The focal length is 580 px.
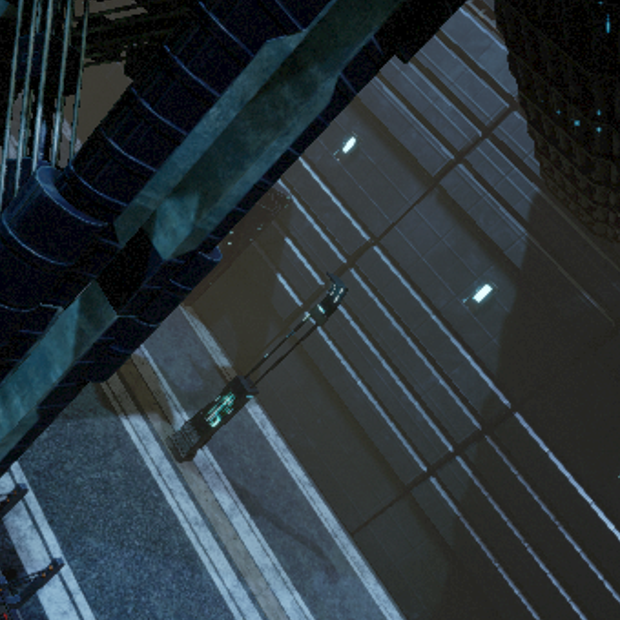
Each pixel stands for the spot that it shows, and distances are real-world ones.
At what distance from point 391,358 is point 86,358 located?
1273 centimetres

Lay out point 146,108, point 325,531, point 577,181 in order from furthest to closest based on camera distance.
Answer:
1. point 325,531
2. point 577,181
3. point 146,108

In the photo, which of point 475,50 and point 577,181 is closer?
point 577,181

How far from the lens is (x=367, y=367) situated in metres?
16.4

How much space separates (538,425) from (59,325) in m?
13.1

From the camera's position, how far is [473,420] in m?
15.0

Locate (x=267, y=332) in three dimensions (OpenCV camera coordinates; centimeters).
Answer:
(-133, 73, 1826)

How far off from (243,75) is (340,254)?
1439cm

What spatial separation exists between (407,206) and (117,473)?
10.3 metres

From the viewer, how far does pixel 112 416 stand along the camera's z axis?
41.7 ft

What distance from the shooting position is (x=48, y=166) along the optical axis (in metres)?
3.11

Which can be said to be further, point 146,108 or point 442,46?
point 442,46

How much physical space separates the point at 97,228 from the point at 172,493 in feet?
34.0

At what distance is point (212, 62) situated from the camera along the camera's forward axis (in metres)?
2.78

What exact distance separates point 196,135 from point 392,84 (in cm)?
1529

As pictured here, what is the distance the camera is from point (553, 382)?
14.4 meters

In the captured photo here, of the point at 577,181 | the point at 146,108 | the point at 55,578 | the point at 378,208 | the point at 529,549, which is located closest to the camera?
the point at 146,108

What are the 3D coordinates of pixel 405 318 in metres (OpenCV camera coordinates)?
(2.66, 0.24, 16.07)

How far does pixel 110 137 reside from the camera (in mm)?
2886

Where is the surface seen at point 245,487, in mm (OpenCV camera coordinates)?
(-1605, 4435, 14373)

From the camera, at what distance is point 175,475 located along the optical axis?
42.3ft

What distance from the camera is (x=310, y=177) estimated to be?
58.7 ft
